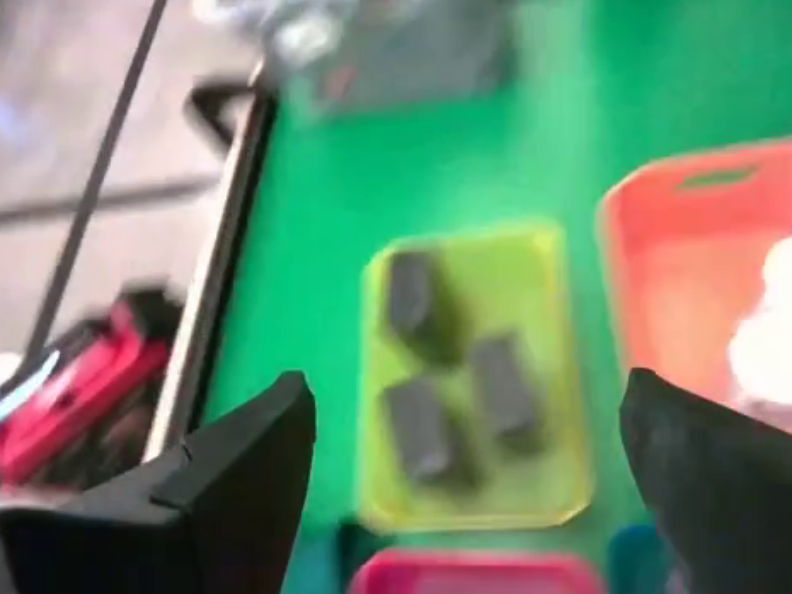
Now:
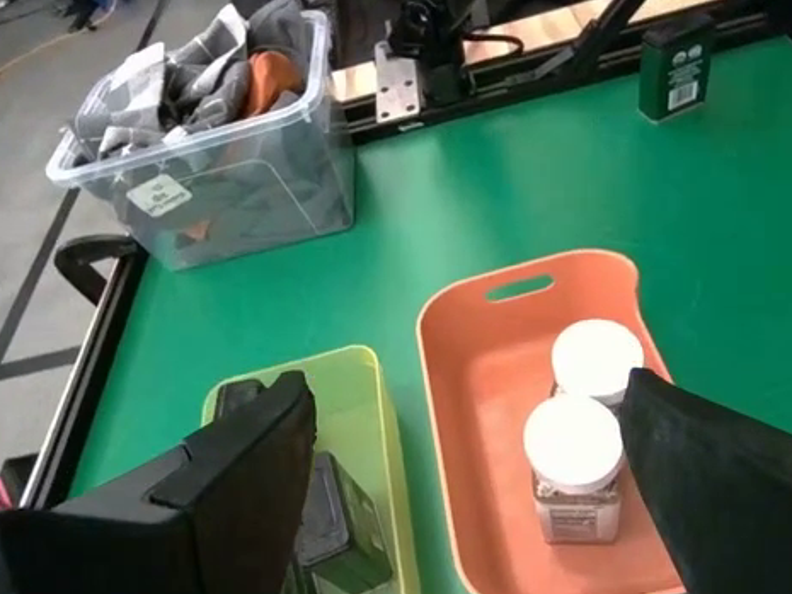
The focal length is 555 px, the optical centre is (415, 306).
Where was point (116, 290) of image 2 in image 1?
[252, 137]
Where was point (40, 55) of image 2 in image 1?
out of view
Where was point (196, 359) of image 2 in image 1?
[340, 217]
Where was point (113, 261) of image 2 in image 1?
[245, 106]
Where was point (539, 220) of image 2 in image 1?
[731, 92]
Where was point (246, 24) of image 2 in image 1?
out of view
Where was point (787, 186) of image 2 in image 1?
out of view
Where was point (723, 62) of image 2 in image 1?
out of view
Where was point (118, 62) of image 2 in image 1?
out of view
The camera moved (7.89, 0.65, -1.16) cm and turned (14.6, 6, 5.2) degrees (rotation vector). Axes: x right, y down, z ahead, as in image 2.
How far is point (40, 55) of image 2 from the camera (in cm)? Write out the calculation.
Same point in image 1: out of view, so can't triangulate
Estimated depth ~ 399.3 cm
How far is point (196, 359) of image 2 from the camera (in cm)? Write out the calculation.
Same point in image 1: (340, 217)
Lens distortion: small
With the camera's turn undone = (340, 217) rotated by (-14.6, -6, -5.2) degrees = (279, 369)
Parallax in x = 279 - 196 = 83 px
Pixels from centre = 279 - 415 = -136 px
Depth = (focal length * move right - pixels from centre * move ahead) / parallax = (555 * 7.89 - (-136) * (-1.16)) / 83 = (4378.95 - 157.76) / 83 = 4221.19 / 83 = 50.9 cm
